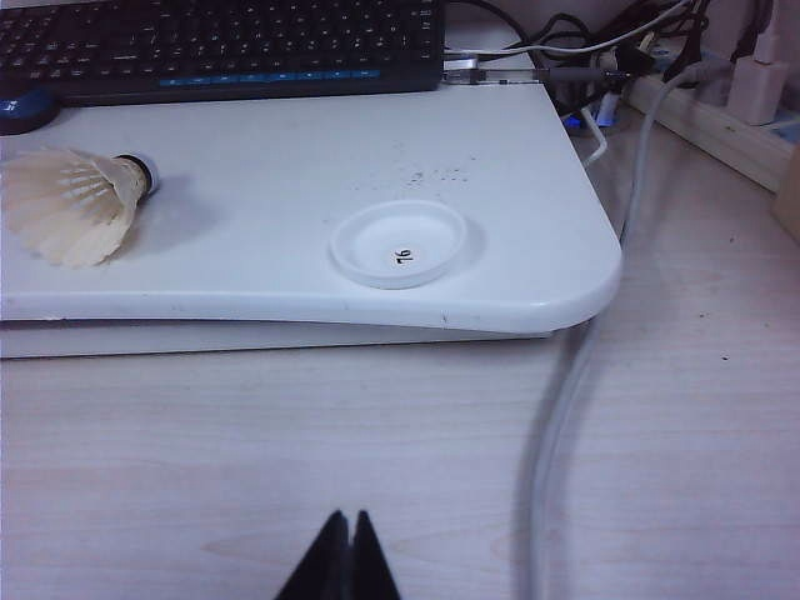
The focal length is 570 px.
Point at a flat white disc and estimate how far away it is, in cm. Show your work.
Pixel: (400, 244)
Edge pixels: (332, 258), (471, 231)
Span in pixels = sqrt((471 - 332)**2 + (258 - 231)**2) = 142 px
True span ~ 7.1 cm
Depth = focal length * true span / span in pixels = 570 * 7.1 / 142 = 28.5 cm
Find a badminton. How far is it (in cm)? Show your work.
Pixel: (69, 201)
Edge pixels: (78, 150), (78, 266)
Span in pixels = 266 - 150 = 116 px
True span ~ 5.9 cm
Depth = focal length * true span / span in pixels = 570 * 5.9 / 116 = 29.0 cm
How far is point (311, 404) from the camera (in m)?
0.281
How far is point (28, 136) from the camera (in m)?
0.439
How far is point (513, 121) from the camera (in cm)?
40.2
